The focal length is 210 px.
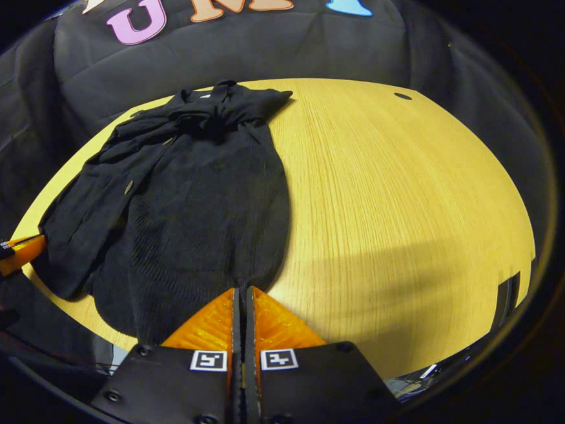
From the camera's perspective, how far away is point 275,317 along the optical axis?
0.10 meters

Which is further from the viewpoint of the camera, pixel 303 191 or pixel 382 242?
pixel 303 191

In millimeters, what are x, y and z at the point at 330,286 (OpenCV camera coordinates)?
(37, 60, 145)

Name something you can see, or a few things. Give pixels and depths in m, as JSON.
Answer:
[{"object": "yellow wooden tabletop", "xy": [399, 191], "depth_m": 0.207}]

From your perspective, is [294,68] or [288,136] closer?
[288,136]

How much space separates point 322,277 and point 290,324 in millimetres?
60

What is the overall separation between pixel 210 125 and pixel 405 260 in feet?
0.93

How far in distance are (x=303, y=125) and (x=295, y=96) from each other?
0.580ft

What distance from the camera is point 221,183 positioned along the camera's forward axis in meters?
0.21

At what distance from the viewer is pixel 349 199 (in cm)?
20.1

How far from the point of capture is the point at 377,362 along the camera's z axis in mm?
102

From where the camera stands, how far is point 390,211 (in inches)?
7.44

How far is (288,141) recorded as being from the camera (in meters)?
0.28

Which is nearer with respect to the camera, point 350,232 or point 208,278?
point 208,278

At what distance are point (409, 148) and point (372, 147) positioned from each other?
0.223ft

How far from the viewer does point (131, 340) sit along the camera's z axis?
4.15 inches

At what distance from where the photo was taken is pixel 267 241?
6.62 inches

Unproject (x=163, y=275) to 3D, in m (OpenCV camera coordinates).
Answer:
(-0.089, 0.055, 0.137)
